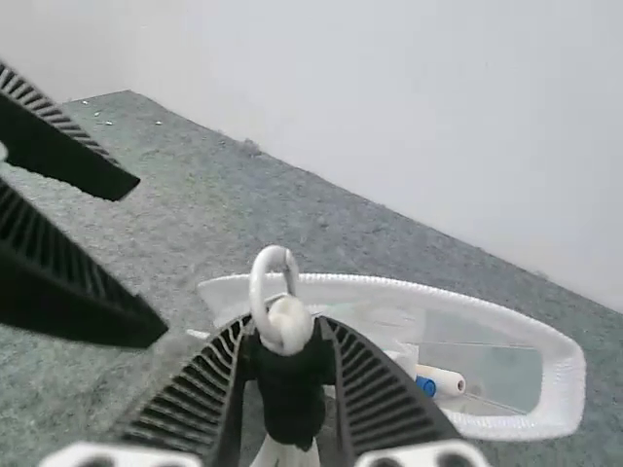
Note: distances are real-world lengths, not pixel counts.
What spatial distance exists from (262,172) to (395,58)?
0.200 m

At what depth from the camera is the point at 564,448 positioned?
290mm

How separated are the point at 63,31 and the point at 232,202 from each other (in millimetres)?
511

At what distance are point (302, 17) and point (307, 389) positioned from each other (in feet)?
1.597

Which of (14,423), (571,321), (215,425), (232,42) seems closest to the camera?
(215,425)

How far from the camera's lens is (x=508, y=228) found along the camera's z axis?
1.558 feet

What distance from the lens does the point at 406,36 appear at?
457 mm

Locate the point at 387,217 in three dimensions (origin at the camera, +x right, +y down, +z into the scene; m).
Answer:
(0.077, -0.019, 0.500)

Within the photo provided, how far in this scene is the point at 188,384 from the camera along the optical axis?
96 mm

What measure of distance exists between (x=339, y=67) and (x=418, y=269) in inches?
9.96

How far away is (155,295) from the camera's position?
1.141 feet

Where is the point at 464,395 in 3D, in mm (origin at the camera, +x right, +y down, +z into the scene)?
(102, 114, 311)

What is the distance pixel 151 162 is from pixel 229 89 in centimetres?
16.0

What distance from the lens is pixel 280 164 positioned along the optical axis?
56.2 centimetres

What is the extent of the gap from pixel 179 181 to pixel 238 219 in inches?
3.83

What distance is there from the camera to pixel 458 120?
46.3 centimetres

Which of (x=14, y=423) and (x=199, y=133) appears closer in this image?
(x=14, y=423)

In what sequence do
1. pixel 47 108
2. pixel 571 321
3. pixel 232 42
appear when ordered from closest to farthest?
pixel 47 108 < pixel 571 321 < pixel 232 42

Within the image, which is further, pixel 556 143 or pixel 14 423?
pixel 556 143

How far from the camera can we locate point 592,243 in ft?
1.432

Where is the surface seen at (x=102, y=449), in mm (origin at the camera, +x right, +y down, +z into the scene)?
(-35, 35, 71)

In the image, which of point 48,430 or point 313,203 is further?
point 313,203

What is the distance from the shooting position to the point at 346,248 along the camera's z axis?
0.433 metres
